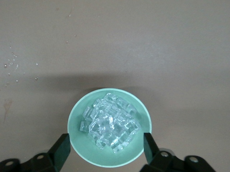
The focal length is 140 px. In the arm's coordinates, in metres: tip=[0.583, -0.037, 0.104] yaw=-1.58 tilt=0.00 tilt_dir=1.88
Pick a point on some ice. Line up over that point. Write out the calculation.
Ice: at (109, 122)
Spot straight below the gripper: (109, 114)
Offset right in the picture ≈ 0.000 m
Offset up in the picture ≈ -0.014 m
Picture right, in the arm's axes = (cos(yaw), sin(yaw)) = (cos(-1.58), sin(-1.58)) = (-0.009, -1.000)
Picture up, in the arm's axes = (-sin(yaw), cos(yaw)) = (1.000, -0.009)
Move = offset right * picture right + offset up * picture up = 0.000 * (-0.009, -1.000) + (-0.014) * (1.000, -0.009) = (-0.014, 0.000) m
New position = tip + move = (0.583, -0.037) + (-0.014, 0.000) = (0.569, -0.037) m
Distance to move = sqrt((-0.014)^2 + 0.000^2) = 0.014 m
Lined up already (within 0.02 m)? 0.014 < 0.02, so yes
